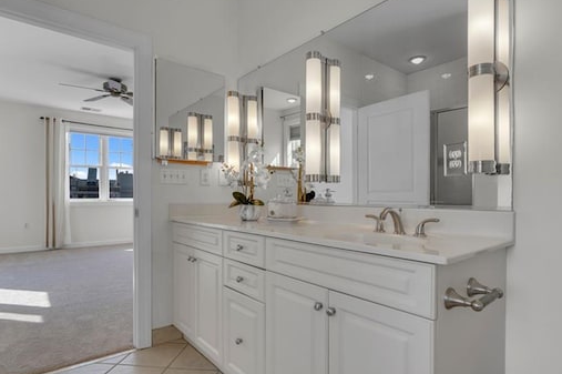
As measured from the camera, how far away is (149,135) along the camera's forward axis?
2.24 metres

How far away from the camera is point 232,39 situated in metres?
2.71

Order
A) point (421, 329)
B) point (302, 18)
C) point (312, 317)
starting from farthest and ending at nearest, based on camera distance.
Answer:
point (302, 18) → point (312, 317) → point (421, 329)

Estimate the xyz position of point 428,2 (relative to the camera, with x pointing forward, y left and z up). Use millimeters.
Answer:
(1475, -684, 849)

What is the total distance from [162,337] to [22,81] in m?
4.58

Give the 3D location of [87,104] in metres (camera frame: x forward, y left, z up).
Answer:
(5.85, 3.43, 1.45)

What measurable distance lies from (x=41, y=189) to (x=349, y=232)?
651cm

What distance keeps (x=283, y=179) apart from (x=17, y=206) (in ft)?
19.1

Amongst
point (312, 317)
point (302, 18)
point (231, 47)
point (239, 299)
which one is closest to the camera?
point (312, 317)

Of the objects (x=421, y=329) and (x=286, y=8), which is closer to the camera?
(x=421, y=329)

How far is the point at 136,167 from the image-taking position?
7.26ft

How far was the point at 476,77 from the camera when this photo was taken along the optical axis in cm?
123

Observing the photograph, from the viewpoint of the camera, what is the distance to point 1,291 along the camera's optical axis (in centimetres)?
344

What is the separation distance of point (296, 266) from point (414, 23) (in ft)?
4.21

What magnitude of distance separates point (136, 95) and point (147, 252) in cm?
106

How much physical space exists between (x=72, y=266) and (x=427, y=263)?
199 inches

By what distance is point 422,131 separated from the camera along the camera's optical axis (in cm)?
150

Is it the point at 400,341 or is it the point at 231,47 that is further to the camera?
the point at 231,47

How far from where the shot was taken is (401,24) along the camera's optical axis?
1593 mm

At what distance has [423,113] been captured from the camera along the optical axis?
4.91 feet

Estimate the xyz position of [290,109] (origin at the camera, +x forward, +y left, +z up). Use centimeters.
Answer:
(224, -7, 54)

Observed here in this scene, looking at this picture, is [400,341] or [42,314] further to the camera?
[42,314]

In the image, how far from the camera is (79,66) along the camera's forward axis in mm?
4201
